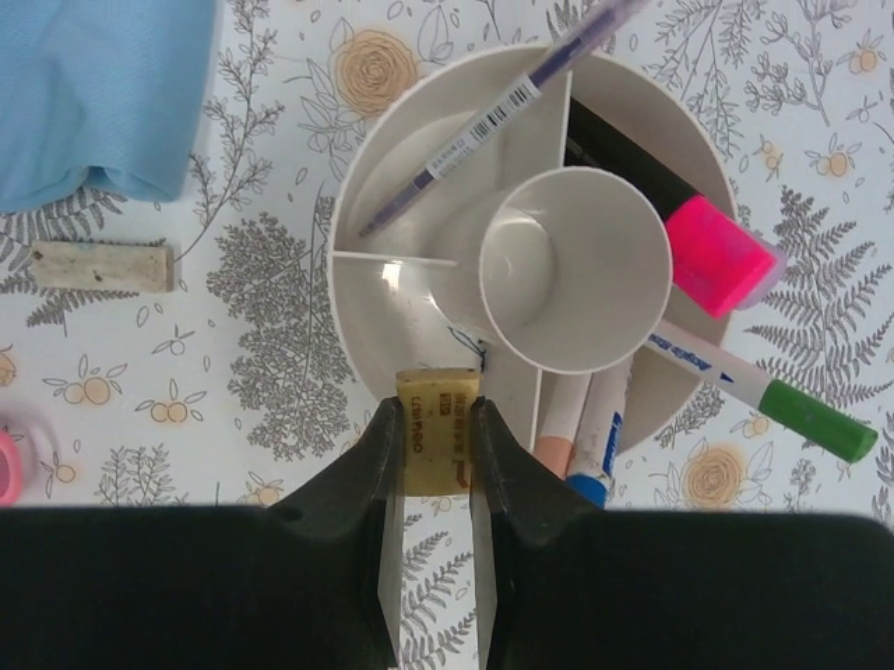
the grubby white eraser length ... 2.2 inches
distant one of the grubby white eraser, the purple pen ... The grubby white eraser
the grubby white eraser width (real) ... 0.8 inches
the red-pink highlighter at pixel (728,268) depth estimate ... 6.7 inches
